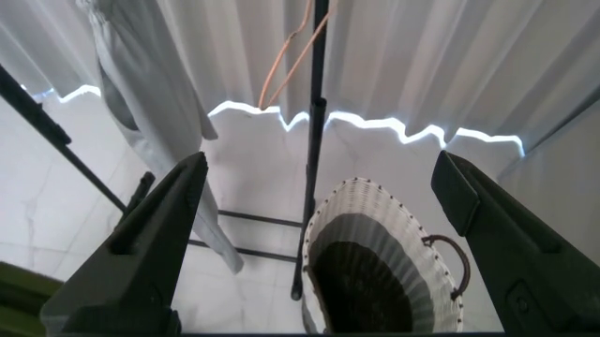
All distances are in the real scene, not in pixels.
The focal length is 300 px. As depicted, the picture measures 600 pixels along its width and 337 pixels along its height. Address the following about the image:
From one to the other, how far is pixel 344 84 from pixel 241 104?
0.538 metres

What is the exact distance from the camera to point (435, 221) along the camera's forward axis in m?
1.239

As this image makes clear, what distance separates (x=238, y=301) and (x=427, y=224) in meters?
0.787

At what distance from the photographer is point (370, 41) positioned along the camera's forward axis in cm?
116.4

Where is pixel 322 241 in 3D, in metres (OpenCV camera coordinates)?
(0.076, 0.228, 0.957)

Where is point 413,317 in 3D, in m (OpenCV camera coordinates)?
(0.335, 0.433, 0.882)

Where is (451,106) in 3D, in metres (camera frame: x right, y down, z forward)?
(0.671, -0.277, 1.336)

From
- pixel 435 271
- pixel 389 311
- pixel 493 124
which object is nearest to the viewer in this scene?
pixel 435 271

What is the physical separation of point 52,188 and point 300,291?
3.767 ft

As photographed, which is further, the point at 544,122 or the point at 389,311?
the point at 544,122

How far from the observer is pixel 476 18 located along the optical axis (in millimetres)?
1020

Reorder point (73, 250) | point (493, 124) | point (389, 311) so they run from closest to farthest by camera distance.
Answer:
point (389, 311)
point (73, 250)
point (493, 124)

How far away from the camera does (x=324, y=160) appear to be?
1403mm

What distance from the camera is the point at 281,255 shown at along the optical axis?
1.158 meters

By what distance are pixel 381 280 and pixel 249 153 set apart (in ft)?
2.578

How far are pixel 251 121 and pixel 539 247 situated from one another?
147.4 cm

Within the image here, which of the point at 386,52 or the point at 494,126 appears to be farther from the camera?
the point at 494,126

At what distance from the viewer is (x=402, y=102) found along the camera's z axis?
4.580 feet

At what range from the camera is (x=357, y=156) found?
1.417 m

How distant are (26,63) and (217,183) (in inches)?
44.57

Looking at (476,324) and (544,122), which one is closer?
(476,324)

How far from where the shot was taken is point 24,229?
1.200 meters

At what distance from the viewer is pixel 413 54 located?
46.77 inches
